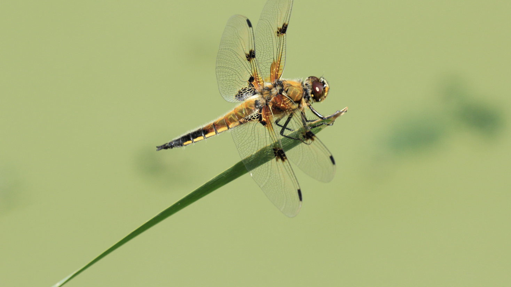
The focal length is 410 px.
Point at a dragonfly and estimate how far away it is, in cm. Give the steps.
Location: (268, 104)
Edges: (246, 18), (290, 216)
Size in pixels = √((290 - 246)² + (216 - 18)²) = 203 px
Real size ≈ 4.9 cm
Depth = focal length · real size / size in pixels = 410 · 4.9 / 203 = 9.9 cm
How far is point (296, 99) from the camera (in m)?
0.101
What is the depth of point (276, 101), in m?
0.098
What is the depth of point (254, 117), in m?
0.098
